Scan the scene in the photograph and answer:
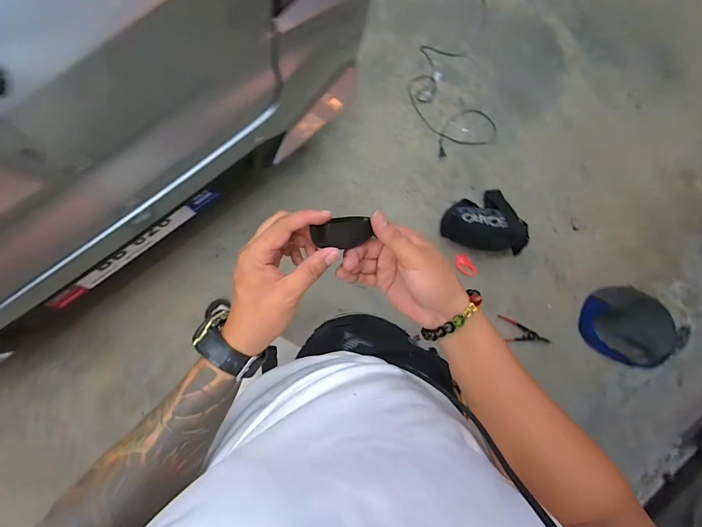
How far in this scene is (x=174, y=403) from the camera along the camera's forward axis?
13.32 inches

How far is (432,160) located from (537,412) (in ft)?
4.260

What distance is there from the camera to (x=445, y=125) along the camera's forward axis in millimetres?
1494

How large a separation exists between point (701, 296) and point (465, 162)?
47.93 inches

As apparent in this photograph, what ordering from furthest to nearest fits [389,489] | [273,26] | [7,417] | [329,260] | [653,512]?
[653,512] > [7,417] > [273,26] > [329,260] > [389,489]

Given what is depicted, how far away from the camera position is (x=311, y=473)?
0.788 feet

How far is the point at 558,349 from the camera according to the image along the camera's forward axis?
150.5 cm

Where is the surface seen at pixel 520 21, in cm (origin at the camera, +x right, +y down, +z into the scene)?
(67.0, -95.8, 145.2)

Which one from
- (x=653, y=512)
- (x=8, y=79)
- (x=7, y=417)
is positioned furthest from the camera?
(x=653, y=512)

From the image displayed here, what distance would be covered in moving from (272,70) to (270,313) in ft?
1.795

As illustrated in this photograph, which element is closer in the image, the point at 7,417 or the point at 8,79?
the point at 8,79

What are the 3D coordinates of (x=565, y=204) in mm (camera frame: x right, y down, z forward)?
(892, -246, 1528)

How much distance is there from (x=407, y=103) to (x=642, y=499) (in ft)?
6.064

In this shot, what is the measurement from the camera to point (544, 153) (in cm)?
152.0

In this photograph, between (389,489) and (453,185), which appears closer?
(389,489)

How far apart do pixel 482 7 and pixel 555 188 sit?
2.725 feet

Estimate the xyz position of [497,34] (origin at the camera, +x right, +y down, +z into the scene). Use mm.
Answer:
(597, -931, 1494)

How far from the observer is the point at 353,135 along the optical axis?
142.2 centimetres

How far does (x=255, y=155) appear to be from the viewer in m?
0.986

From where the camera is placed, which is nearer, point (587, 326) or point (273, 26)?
point (273, 26)

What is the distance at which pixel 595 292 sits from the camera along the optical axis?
1.490m

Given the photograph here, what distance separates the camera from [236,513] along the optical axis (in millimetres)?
208

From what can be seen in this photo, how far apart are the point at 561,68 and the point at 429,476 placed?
5.466 ft
